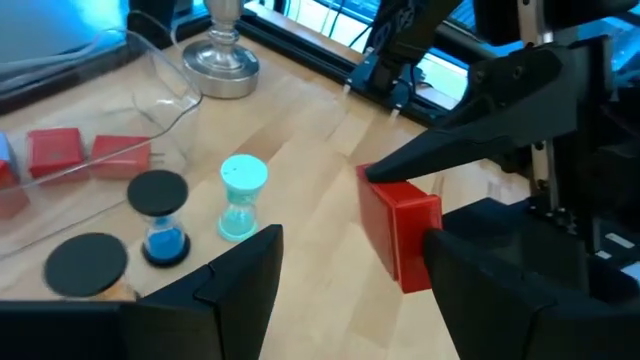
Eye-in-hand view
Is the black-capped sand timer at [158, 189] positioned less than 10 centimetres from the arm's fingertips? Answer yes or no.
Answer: No
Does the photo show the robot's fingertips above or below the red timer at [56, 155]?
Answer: Below
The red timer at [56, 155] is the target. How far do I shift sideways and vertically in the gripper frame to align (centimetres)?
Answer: 29.4 centimetres to the left; 3.3 centimetres down
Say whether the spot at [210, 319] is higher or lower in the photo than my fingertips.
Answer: Lower
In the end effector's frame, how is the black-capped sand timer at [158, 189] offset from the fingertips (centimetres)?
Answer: 14.7 centimetres to the left; 4.1 centimetres down; 15.2 centimetres forward
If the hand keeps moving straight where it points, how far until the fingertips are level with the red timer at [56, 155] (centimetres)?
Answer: 23.2 centimetres
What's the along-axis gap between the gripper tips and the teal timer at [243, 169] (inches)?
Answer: 7.8 inches
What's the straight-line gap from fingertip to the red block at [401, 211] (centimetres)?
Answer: 1.9 centimetres
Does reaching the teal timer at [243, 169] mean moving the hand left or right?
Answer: Left
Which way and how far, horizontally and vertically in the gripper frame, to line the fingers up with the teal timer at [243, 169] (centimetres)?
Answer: 8.6 centimetres to the left; 3.7 centimetres down
